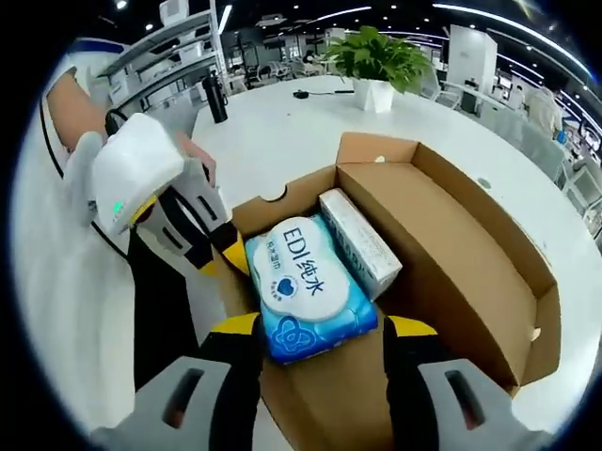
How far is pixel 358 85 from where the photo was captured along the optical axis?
534mm

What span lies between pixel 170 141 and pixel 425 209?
0.764 feet

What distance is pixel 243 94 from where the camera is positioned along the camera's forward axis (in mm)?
1128

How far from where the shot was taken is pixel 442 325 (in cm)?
13.4

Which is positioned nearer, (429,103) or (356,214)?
(356,214)

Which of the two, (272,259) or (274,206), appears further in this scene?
(274,206)

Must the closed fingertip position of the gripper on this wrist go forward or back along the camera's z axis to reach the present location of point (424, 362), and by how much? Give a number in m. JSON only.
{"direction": "back", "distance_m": 0.071}

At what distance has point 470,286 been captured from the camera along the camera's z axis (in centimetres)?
11.8

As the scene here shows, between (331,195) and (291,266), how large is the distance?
0.09 metres

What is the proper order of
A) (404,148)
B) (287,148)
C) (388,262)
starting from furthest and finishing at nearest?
1. (287,148)
2. (404,148)
3. (388,262)

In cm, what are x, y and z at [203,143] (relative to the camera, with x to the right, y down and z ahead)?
(-39.4, -30.4, 56.6)

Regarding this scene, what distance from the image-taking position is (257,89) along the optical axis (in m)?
1.18

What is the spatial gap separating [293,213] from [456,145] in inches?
21.17

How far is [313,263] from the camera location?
0.17 meters

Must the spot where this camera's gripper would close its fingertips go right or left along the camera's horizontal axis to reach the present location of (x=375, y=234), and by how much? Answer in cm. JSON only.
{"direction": "right", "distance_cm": 4.5}

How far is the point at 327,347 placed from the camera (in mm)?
148

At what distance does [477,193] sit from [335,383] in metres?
0.28

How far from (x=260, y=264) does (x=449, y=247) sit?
174 mm

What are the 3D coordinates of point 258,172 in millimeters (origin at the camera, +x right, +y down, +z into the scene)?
(-120, -120, 389)

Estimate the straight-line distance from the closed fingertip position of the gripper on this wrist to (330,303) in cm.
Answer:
2.1

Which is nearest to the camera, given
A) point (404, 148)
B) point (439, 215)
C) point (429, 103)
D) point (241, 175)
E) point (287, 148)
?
point (439, 215)

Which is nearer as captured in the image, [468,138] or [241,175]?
[241,175]

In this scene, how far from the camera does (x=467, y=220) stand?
0.20 m

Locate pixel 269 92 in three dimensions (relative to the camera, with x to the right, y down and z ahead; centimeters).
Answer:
(-29.2, -86.2, 100.1)

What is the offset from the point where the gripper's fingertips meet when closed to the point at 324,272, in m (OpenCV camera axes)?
(-0.004, -0.020, 0.038)

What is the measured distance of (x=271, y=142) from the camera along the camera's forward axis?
477 mm

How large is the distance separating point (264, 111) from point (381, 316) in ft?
2.69
